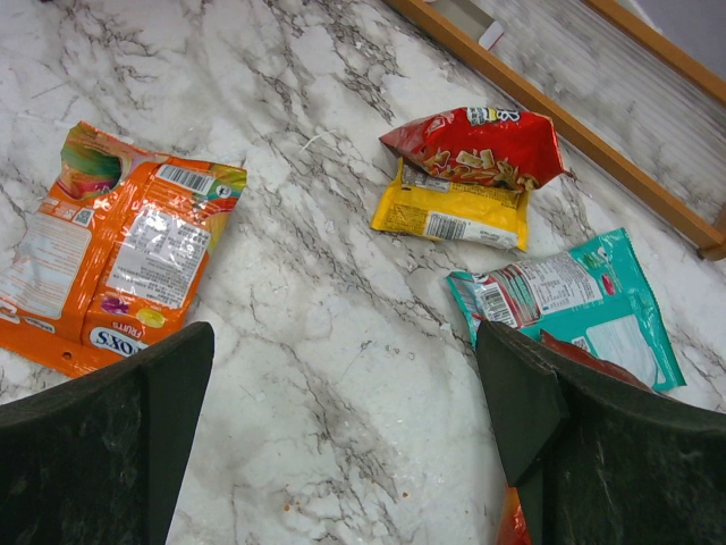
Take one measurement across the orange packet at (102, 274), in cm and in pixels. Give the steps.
True span ≈ 16.3 cm
Edges: (59, 372), (156, 154)
Span in pixels = √((156 - 59)² + (372 - 154)²) = 239 px
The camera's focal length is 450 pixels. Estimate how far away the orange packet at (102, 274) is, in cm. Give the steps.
Depth = focal length × true span / span in pixels = 450 × 16.3 / 239 = 30.7 cm
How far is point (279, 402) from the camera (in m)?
0.316
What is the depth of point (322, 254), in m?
0.354
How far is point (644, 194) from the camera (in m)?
0.401
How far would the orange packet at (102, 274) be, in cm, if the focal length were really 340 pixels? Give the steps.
Depth = focal length × true span / span in pixels = 340 × 16.3 / 239 = 23.2 cm
